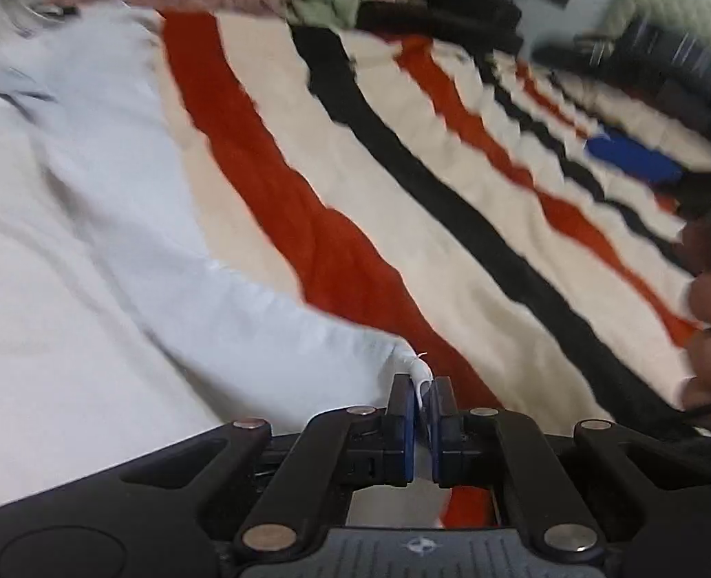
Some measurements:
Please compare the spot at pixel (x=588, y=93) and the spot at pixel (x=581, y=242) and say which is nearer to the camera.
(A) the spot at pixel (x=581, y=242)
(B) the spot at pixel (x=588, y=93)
(A) the spot at pixel (x=581, y=242)
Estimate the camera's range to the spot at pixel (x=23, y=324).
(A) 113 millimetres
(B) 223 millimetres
(B) 223 millimetres
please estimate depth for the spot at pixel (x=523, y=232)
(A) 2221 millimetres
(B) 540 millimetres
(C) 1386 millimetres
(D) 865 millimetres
(B) 540 millimetres
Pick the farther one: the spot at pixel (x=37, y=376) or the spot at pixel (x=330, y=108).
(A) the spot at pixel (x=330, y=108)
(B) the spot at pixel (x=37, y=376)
(A) the spot at pixel (x=330, y=108)
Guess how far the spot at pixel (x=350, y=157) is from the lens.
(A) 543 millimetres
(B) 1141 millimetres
(A) 543 millimetres
